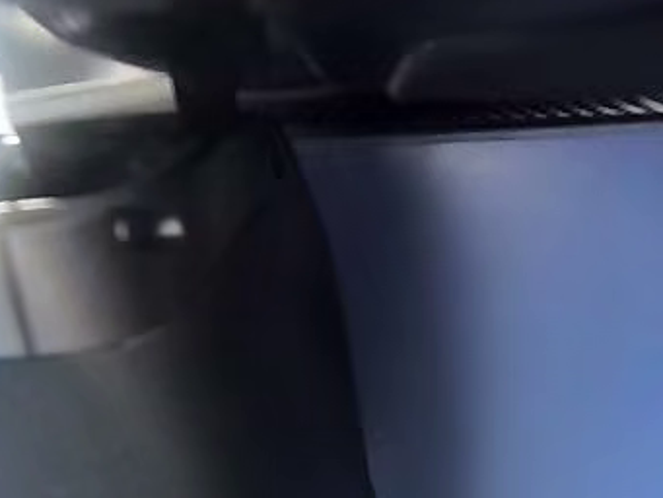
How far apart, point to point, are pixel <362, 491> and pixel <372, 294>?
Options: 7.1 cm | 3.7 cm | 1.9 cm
3.7 cm
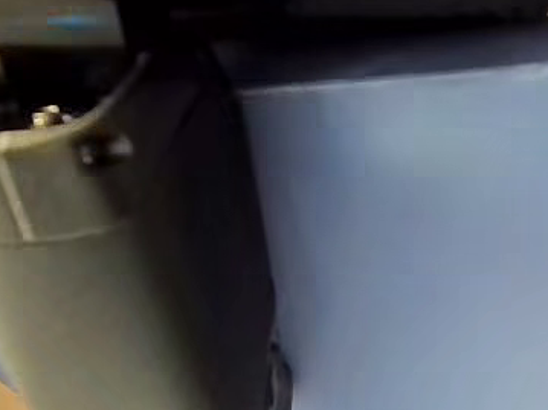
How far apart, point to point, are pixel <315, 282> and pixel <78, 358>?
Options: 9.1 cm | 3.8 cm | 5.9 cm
3.8 cm
